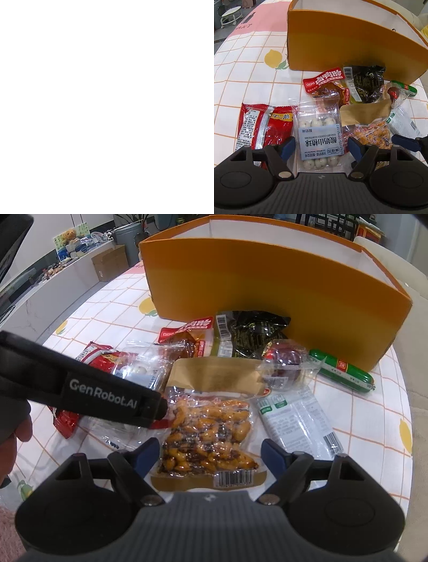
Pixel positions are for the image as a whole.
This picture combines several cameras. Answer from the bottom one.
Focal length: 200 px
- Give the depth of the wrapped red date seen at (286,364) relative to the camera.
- 14.7 cm from the camera.
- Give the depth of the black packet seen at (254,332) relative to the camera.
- 18.0 cm from the camera.
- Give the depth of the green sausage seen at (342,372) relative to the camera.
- 16.8 cm from the camera.
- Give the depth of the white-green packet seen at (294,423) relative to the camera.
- 15.2 cm from the camera.
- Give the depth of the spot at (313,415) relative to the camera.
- 15.3 cm from the camera.
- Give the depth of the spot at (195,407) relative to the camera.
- 15.0 cm from the camera.
